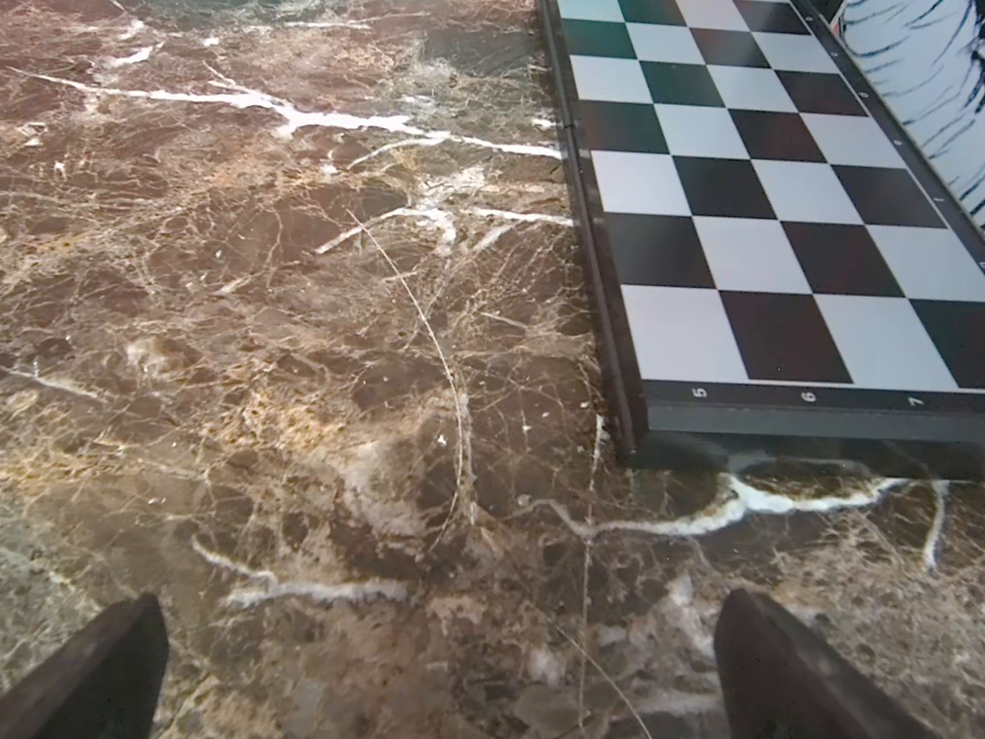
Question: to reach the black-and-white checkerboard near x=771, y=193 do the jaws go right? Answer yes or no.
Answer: Yes

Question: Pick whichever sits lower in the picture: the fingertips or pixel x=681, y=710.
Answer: Pixel x=681, y=710

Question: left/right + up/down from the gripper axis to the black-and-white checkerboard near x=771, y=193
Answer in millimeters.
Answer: right by 118, then up by 30

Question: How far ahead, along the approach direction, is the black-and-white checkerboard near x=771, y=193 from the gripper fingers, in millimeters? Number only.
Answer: 135

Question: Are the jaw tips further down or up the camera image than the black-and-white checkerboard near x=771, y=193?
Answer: Down

